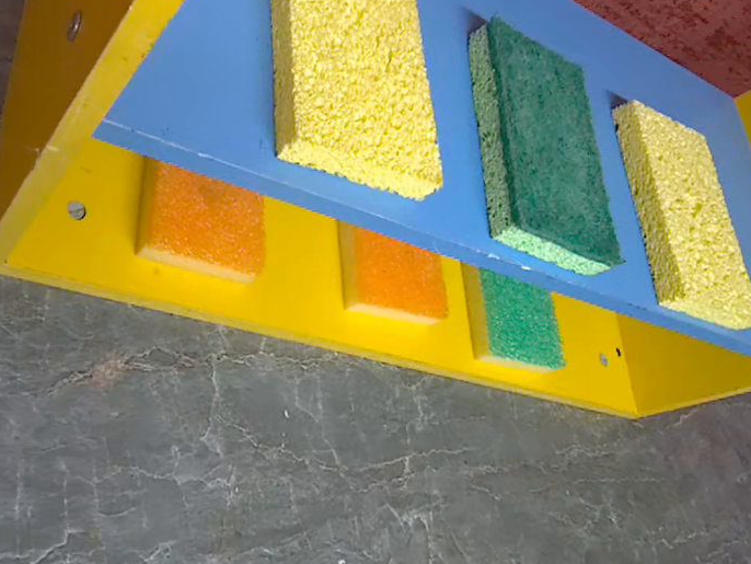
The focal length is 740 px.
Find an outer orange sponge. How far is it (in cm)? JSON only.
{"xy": [200, 218], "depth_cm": 39.9}
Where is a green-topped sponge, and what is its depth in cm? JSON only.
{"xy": [551, 209], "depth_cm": 34.6}
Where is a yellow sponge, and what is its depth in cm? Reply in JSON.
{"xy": [354, 81], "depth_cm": 30.9}
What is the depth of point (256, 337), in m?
0.43
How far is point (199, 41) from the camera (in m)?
0.29
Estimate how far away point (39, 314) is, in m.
0.36
